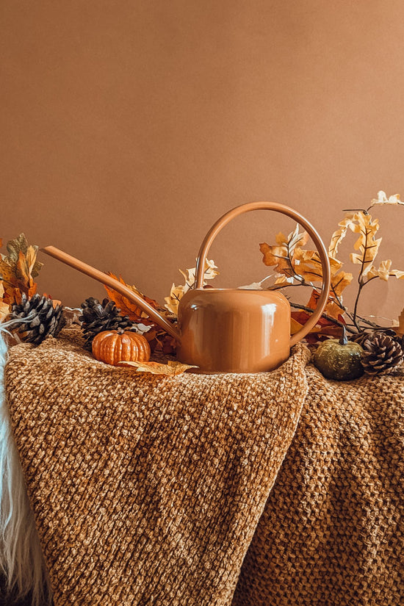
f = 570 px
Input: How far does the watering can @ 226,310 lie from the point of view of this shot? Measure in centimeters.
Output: 68.3 centimeters
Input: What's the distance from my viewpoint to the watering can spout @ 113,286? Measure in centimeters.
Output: 70.7 centimeters
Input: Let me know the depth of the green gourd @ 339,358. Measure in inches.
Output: 27.6 inches
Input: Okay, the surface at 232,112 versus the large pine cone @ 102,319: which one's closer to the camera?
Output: the large pine cone @ 102,319
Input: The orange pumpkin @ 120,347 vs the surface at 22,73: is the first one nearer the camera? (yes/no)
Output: yes
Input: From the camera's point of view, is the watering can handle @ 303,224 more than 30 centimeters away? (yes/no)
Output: yes
